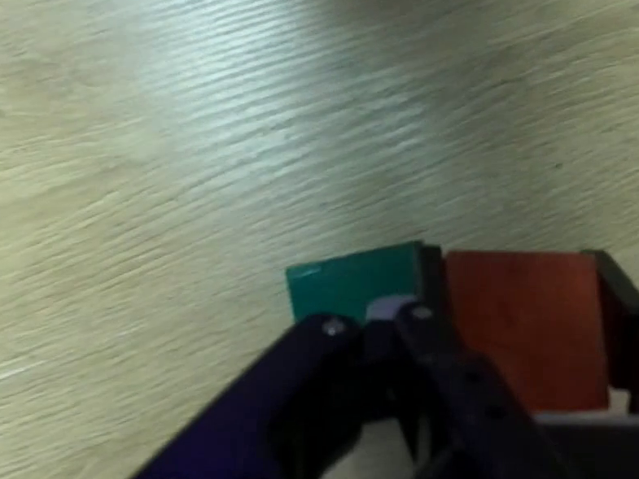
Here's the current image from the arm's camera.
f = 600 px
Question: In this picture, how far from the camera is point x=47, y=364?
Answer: 26.9 cm.

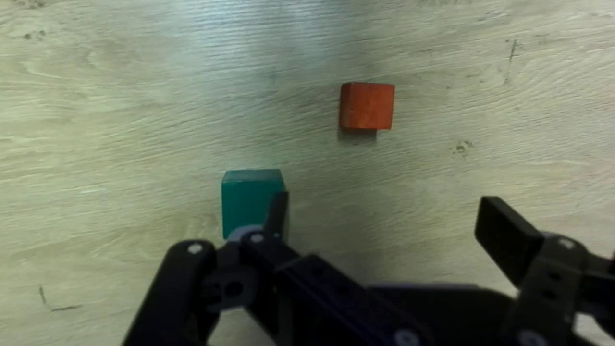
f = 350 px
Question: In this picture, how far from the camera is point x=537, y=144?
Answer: 37.8 cm.

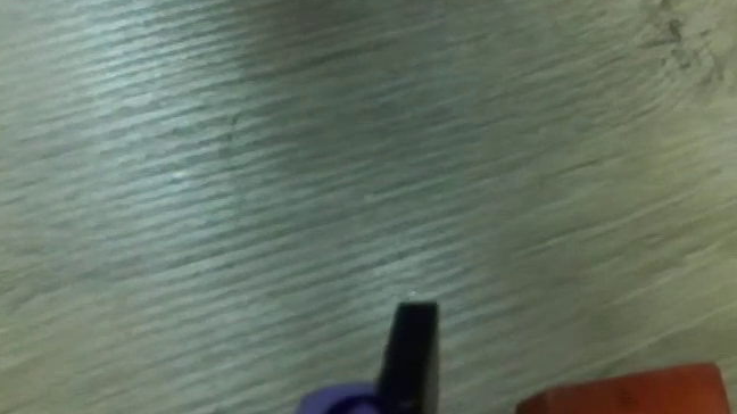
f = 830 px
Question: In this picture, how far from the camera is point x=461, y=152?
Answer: 23.1 cm.

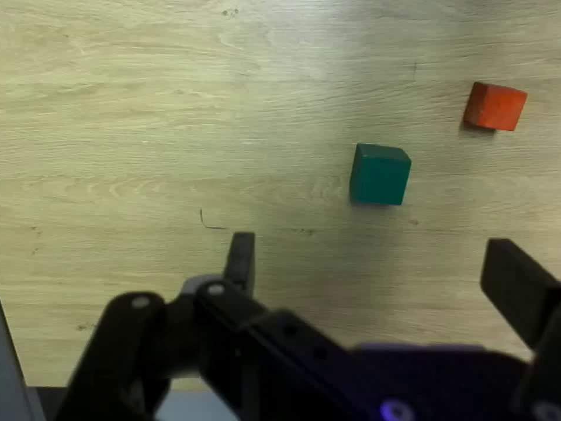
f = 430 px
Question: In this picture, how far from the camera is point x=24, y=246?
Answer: 54.4 cm.

